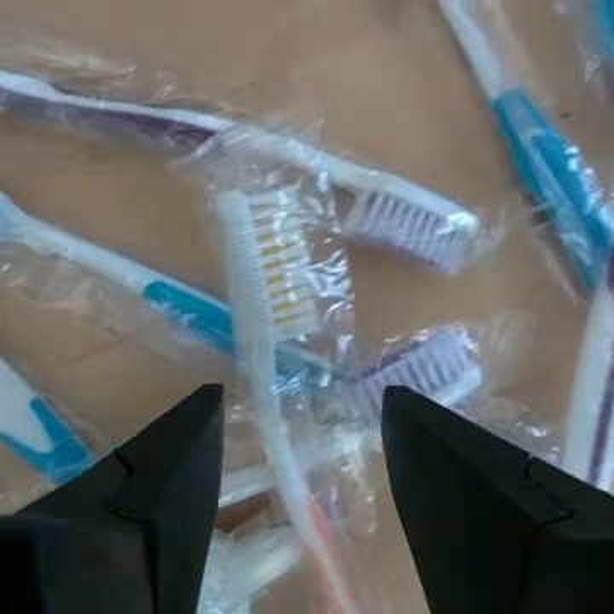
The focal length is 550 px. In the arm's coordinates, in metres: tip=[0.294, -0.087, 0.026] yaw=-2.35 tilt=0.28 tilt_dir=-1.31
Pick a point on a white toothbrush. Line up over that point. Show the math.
White toothbrush: at (272, 341)
Where the gripper would land: (292, 398)
Gap right in the picture ≈ -0.005 m
Gap up in the picture ≈ 0.012 m
Picture right, in the arm's axes = (cos(yaw), sin(yaw)) = (cos(-2.35), sin(-2.35)) = (-0.703, -0.711)
Picture up, in the arm's axes = (-sin(yaw), cos(yaw)) = (0.711, -0.703)
Move = gap right · picture right + gap up · picture up = -0.005 · (-0.703, -0.711) + 0.012 · (0.711, -0.703) = (0.012, -0.005) m
Target = tip + move = (0.294, -0.087) + (0.012, -0.005) = (0.306, -0.092) m
Length of the move = √(0.012² + (-0.005)²) = 0.013 m
Lined up before the move (within 0.02 m)? 0.013 < 0.02, so yes
